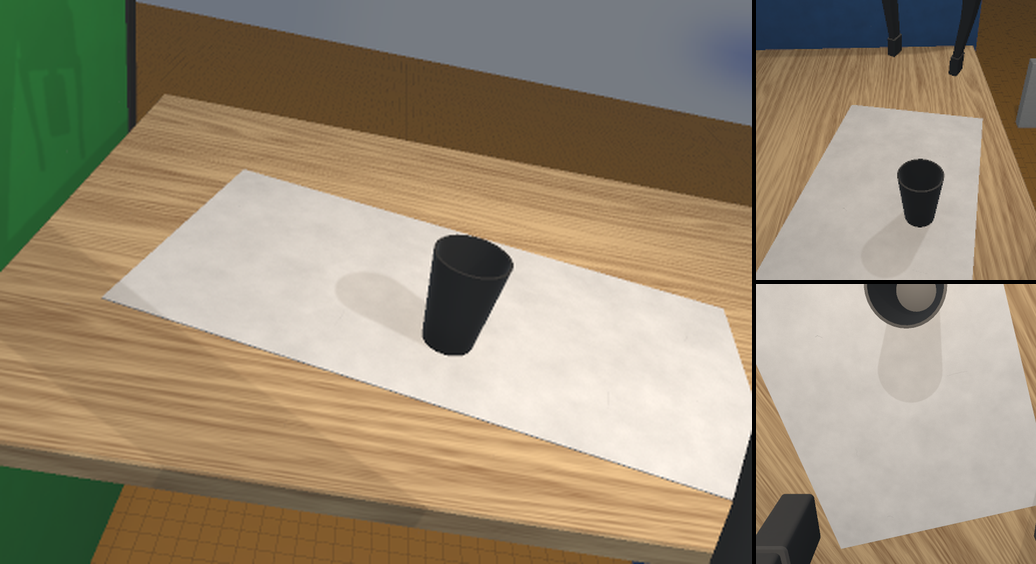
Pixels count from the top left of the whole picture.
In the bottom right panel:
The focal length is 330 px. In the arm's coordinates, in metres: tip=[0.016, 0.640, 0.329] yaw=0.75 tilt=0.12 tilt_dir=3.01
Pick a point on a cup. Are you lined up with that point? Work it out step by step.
Cup: pixel (905, 294)
Where the gripper would land: (946, 354)
Error right in the picture ≈ -0.050 m
Error up in the picture ≈ 0.073 m
Picture right, in the arm's axes = (cos(yaw), sin(yaw)) = (cos(0.75), sin(0.75)) = (0.732, 0.682)
Picture up, in the arm's axes = (-sin(yaw), cos(yaw)) = (-0.682, 0.732)
Move = error right · picture right + error up · picture up = -0.050 · (0.732, 0.682) + 0.073 · (-0.682, 0.732) = (-0.086, 0.019) m
Target = tip + move = (0.016, 0.640) + (-0.086, 0.019) = (-0.070, 0.659) m
Length of the move = √((-0.086)² + 0.019²) = 0.088 m
Lined up (within 0.02 m)? 0.088 ≥ 0.02, so no
